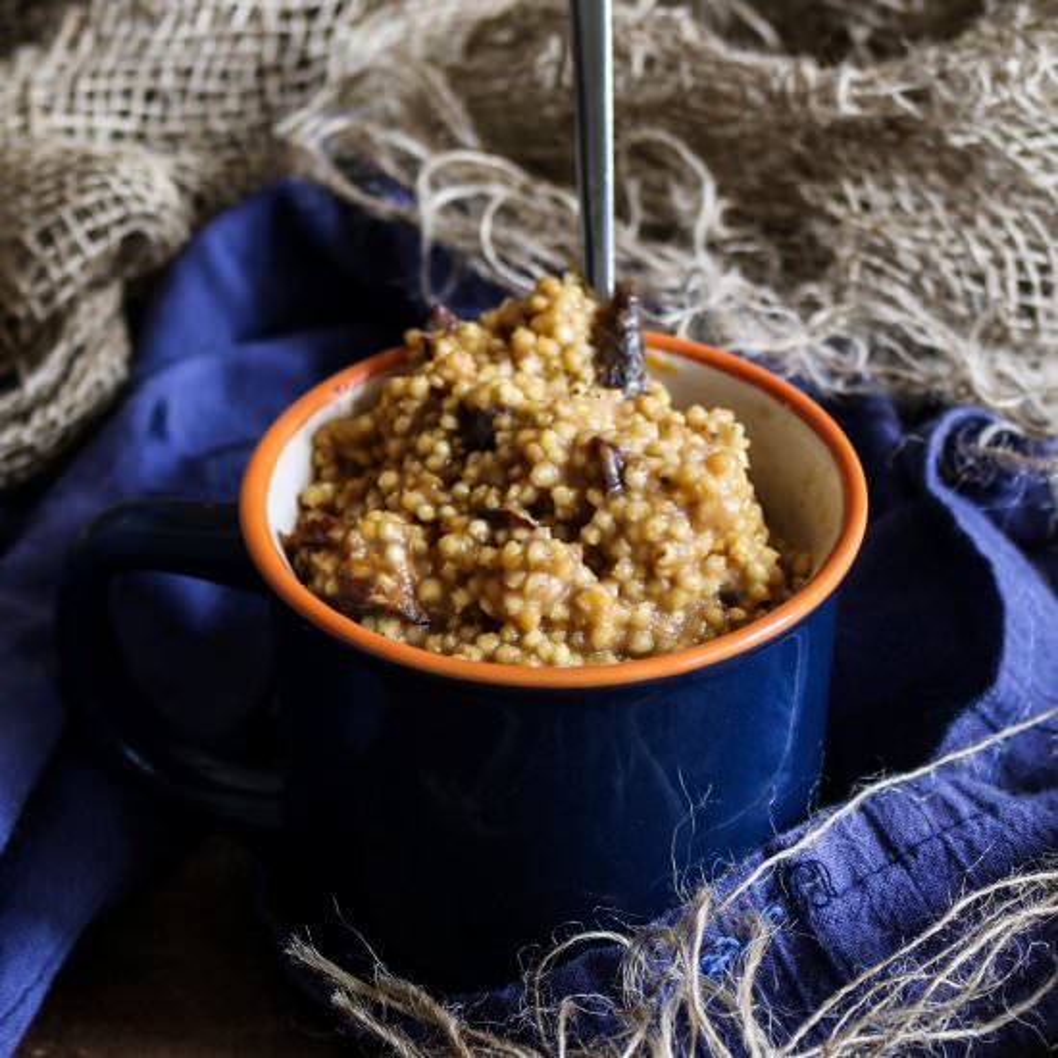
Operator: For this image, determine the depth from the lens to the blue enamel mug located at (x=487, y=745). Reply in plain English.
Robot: I'd say 32.5 cm.
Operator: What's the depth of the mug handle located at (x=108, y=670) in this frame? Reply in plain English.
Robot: Roughly 38.0 cm.
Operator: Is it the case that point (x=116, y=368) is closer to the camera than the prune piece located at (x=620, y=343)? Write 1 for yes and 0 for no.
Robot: 0
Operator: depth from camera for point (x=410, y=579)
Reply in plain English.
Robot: About 33.4 cm from the camera.
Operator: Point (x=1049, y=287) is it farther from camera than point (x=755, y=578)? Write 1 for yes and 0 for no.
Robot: 1
